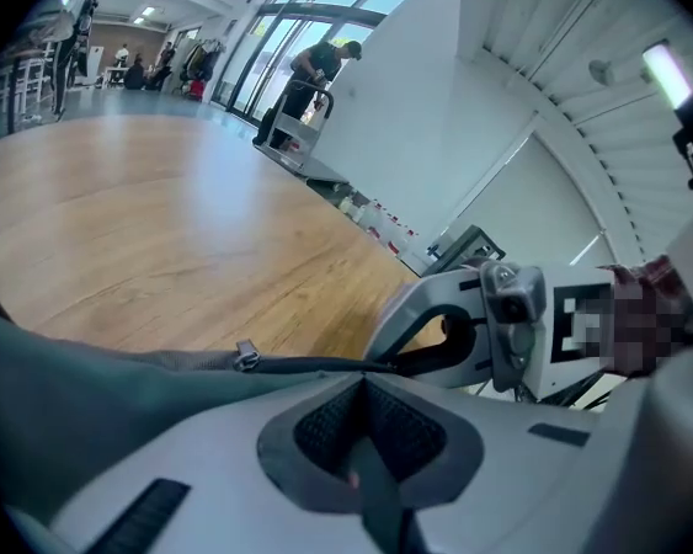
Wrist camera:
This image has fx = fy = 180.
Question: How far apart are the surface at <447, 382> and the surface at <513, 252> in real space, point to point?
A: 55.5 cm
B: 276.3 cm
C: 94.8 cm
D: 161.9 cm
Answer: B

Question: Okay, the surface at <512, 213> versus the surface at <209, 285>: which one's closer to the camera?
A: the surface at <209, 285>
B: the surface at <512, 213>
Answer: A

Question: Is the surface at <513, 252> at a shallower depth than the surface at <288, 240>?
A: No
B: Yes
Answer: A

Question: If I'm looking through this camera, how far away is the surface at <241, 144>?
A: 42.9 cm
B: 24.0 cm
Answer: A

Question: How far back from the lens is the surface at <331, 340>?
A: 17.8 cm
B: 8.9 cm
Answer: A

